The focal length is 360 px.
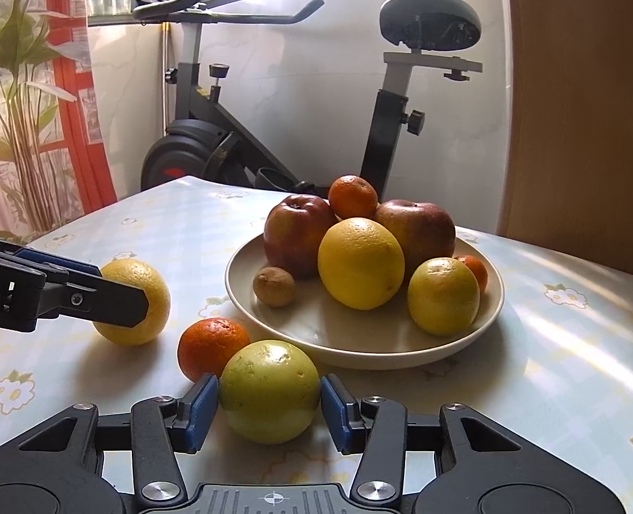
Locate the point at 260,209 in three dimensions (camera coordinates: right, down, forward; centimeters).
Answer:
(-6.8, -5.8, 44.6)

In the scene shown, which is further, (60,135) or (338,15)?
(338,15)

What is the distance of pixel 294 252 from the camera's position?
263mm

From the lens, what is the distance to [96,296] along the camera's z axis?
135mm

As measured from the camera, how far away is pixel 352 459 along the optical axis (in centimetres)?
14.7

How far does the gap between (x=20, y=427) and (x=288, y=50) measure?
1.183 metres

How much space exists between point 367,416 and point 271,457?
0.250 ft

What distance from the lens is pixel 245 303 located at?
23.7 cm

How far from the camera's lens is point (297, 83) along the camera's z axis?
1.084m

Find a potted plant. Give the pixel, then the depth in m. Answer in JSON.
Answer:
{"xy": [17, 78], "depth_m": 0.521}

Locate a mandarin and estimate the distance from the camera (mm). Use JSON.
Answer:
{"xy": [213, 348], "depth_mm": 173}

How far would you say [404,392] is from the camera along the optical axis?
0.184m

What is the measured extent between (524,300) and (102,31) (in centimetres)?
138.0

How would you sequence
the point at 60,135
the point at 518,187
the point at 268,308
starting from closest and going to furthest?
the point at 268,308
the point at 518,187
the point at 60,135

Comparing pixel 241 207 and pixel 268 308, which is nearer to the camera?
pixel 268 308

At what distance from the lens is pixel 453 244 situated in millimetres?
255

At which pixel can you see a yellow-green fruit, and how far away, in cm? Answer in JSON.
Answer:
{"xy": [269, 392], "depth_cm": 11.9}

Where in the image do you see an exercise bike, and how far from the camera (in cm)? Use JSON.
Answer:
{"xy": [240, 136], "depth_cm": 92.0}

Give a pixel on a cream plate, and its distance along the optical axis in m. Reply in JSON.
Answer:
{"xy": [490, 299], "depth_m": 0.227}

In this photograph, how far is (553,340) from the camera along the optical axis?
215mm

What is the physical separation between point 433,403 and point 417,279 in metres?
0.073

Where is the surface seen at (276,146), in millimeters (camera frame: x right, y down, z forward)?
(-128, -379, 1210)
